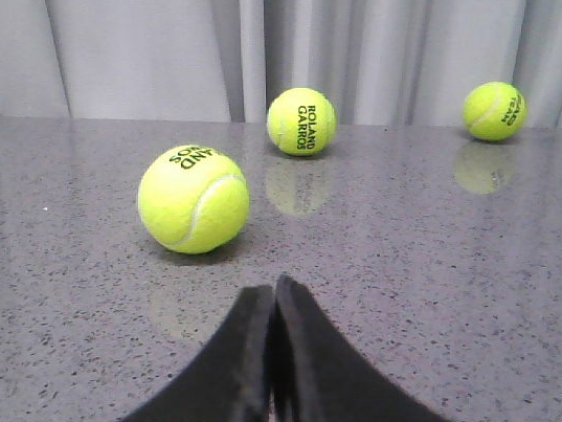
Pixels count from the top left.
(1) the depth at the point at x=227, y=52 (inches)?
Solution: 24.3
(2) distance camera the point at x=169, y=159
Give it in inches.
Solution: 11.8
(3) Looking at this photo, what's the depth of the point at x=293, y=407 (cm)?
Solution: 8.4
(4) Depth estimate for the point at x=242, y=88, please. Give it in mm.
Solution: 634
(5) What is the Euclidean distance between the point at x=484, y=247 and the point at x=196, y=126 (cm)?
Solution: 38.2
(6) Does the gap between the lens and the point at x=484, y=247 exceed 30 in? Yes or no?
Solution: No.
